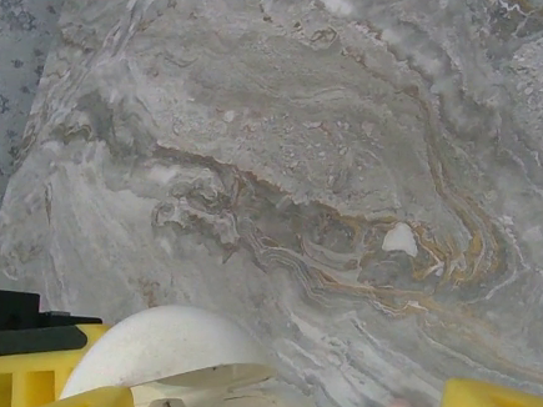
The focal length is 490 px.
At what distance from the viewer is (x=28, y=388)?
4.68 inches

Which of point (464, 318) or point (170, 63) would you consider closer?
point (464, 318)

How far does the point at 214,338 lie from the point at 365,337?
0.643ft

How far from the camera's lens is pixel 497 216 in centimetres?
24.4

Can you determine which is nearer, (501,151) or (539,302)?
(539,302)

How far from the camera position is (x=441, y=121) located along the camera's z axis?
0.276m

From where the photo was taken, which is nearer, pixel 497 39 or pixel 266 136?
pixel 497 39

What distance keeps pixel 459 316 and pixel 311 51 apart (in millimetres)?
209

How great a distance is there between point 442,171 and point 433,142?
0.019 m

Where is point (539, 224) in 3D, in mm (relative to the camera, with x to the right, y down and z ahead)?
(130, 10, 231)

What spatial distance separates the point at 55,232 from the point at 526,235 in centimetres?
44.6

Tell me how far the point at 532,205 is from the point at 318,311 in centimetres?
13.3

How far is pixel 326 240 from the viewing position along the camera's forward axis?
0.304 meters

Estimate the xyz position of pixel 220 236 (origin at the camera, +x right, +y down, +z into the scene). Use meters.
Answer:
(-0.038, 0.025, 0.362)

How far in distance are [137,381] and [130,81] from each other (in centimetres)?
44.5

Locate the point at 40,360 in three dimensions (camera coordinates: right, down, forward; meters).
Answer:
(-0.057, 0.039, 0.120)

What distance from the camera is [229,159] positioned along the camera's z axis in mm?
377

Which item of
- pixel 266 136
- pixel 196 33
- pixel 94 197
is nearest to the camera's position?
pixel 266 136

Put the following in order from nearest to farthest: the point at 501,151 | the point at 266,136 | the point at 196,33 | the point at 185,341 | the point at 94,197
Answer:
the point at 185,341 < the point at 501,151 < the point at 266,136 < the point at 196,33 < the point at 94,197

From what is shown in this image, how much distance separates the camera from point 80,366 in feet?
0.326

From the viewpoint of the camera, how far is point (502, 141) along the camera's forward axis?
0.829ft

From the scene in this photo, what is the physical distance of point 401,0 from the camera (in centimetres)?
31.5

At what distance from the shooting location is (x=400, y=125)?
11.51 inches
